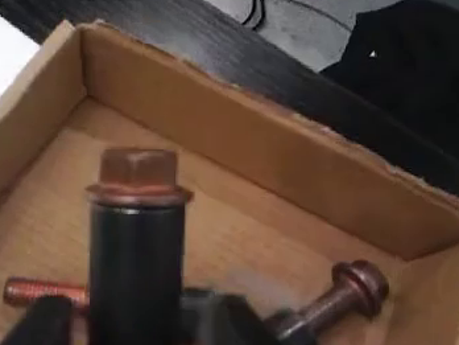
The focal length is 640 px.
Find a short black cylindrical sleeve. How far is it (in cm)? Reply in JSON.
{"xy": [136, 288], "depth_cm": 10.6}
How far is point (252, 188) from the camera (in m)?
0.243
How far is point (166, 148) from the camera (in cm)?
24.9
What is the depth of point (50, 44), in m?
0.225
